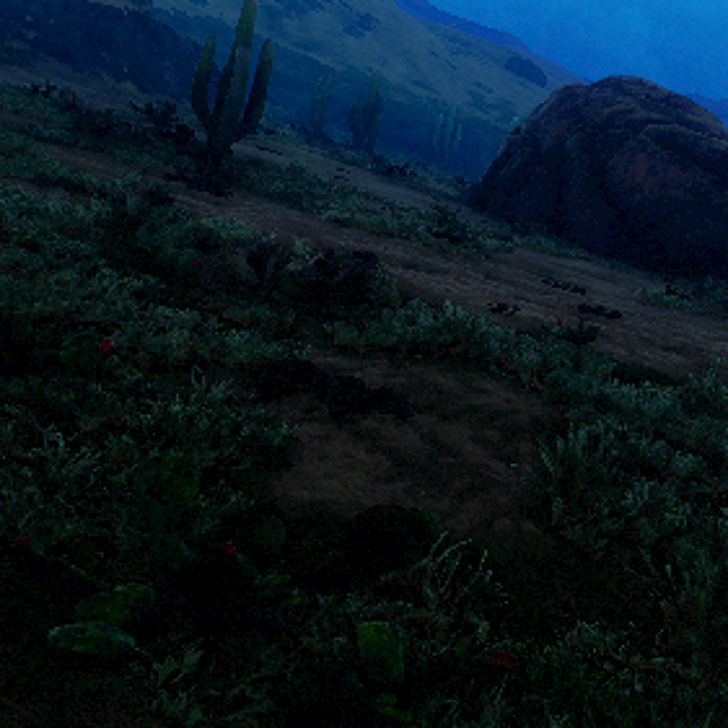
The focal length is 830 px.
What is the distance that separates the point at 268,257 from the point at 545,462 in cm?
341

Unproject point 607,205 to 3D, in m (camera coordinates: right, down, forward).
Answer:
(5.97, -3.86, 19.26)

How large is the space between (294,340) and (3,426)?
2586mm

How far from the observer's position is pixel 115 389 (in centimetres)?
441

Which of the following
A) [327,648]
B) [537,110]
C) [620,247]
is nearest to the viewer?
[327,648]

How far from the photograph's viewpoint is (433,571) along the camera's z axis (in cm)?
335

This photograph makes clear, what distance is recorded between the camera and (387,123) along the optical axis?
197ft

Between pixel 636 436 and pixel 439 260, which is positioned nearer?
pixel 636 436

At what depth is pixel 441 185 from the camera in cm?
3143

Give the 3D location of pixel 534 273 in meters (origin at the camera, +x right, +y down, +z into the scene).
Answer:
(2.73, -1.43, 12.68)

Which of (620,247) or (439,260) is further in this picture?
(620,247)

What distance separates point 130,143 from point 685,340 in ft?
31.3

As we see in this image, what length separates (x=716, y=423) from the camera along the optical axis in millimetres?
6134

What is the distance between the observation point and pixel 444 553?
3180 mm

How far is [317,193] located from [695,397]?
9.60m

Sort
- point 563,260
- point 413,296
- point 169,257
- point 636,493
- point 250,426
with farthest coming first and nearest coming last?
point 563,260 > point 413,296 > point 169,257 > point 636,493 > point 250,426

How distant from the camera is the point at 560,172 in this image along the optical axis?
21.1 m

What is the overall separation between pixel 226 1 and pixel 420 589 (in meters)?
70.6

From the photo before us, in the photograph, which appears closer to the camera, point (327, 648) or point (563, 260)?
point (327, 648)

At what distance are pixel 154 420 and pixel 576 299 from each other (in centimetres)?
801

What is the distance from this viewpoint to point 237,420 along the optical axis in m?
4.15

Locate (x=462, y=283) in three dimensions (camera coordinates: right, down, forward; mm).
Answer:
(1244, -980, 9929)

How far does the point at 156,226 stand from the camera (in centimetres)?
784
